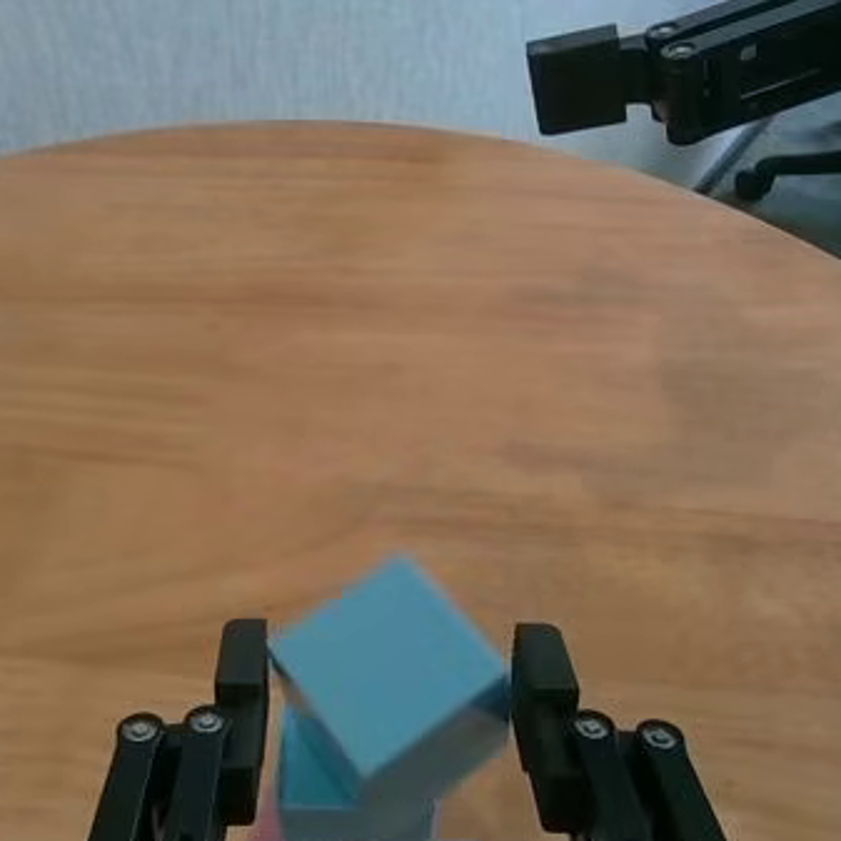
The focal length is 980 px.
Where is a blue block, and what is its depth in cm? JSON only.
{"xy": [400, 685], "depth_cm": 16.3}
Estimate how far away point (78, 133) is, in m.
0.561
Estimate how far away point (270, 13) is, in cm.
65.0
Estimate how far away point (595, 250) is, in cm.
39.5
